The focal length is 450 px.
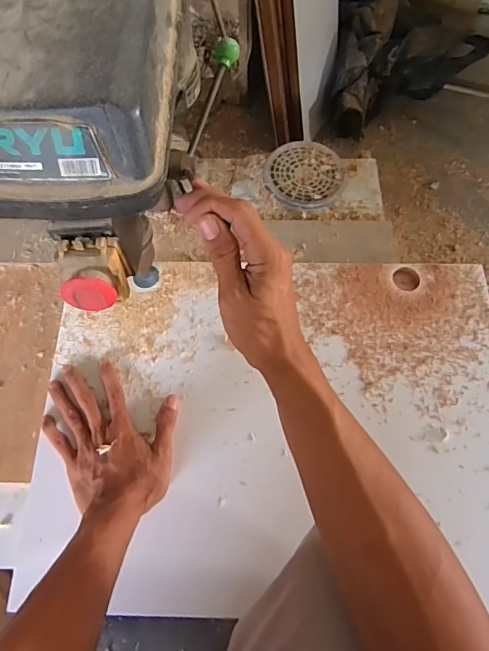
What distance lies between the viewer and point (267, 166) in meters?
0.666

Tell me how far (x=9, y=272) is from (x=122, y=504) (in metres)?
0.357

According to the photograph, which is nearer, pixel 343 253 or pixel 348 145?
pixel 343 253

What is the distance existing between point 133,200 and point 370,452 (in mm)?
240

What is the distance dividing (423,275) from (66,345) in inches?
18.40

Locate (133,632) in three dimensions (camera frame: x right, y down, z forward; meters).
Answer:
(-0.160, 0.438, 0.687)

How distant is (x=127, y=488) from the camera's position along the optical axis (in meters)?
0.472

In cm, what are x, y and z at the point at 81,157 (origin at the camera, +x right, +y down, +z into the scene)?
(-10.1, -10.4, 26.5)

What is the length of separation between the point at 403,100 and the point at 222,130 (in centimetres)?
42.0

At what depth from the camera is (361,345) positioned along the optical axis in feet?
1.855

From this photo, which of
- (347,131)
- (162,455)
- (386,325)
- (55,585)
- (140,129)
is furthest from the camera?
(347,131)

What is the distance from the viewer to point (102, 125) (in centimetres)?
25.4

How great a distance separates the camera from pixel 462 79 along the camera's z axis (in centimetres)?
99.8

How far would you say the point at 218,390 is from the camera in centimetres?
54.6

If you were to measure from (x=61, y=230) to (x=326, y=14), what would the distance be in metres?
0.729

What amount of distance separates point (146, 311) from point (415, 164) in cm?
69.7

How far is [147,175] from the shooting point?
27.9 cm

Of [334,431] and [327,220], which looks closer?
[334,431]

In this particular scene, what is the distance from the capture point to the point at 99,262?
32.6cm

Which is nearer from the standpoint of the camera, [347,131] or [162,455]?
[162,455]

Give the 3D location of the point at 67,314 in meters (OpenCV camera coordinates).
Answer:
(-0.227, -0.015, 0.571)

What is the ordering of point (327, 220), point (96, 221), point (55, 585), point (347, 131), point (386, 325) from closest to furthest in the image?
point (96, 221) < point (55, 585) < point (386, 325) < point (327, 220) < point (347, 131)

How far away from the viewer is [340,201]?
0.661m
